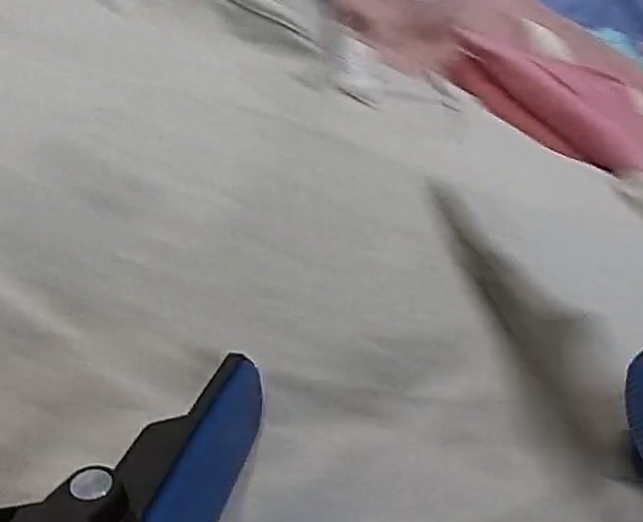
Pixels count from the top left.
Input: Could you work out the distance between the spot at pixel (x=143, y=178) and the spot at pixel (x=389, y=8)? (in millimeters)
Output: ~341 millimeters.
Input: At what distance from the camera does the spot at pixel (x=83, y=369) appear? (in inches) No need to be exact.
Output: ~4 inches.
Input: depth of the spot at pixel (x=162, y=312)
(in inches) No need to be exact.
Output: ~5 inches.
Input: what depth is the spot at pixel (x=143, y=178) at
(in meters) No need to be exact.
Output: ~0.14 meters.
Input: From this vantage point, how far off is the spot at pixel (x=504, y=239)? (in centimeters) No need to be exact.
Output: ~21 centimeters.
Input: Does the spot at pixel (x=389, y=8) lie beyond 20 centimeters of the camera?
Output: Yes.
